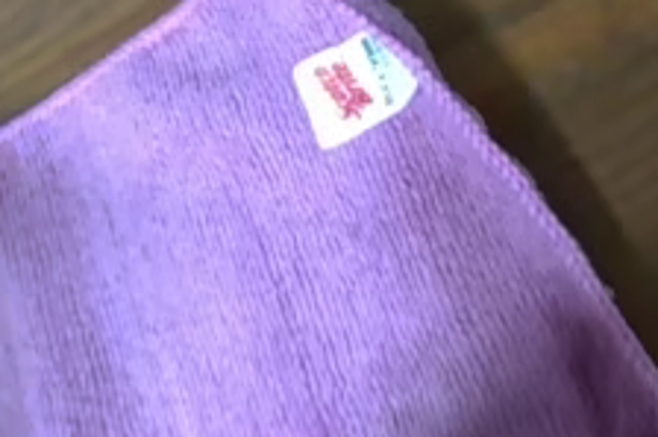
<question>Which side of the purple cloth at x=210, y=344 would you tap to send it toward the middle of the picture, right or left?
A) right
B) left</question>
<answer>B) left</answer>
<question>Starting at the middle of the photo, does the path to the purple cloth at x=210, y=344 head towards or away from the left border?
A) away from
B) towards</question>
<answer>B) towards</answer>
